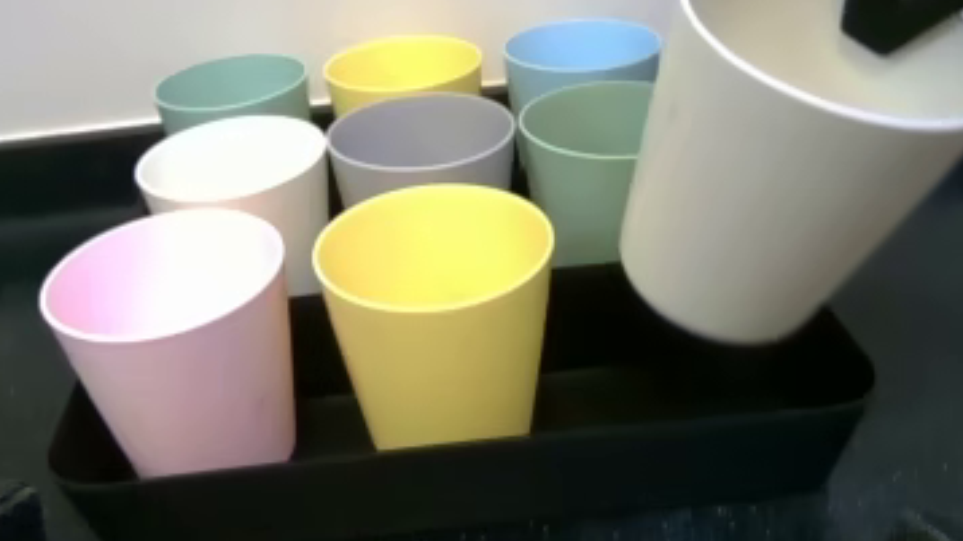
Input: Straight-line distance, the tray at (741,440) to the white cup at (805,133) in millimetres? Roughly is fine. Return JSON.
Output: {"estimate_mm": 114}
Input: Between the pink cup at (160,297) and the grey cup at (418,141), what's the distance in millimetres? Roughly is fine. Return JSON.
Output: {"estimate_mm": 136}
Input: Check whether the width of the pink cup at (160,297) is under 100 mm. Return JSON.
Output: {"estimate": true}
Input: Which is closer to where the photo was taken from, the grey cup at (418,141) or the tray at (741,440)? Return JSON.
Output: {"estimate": "tray"}
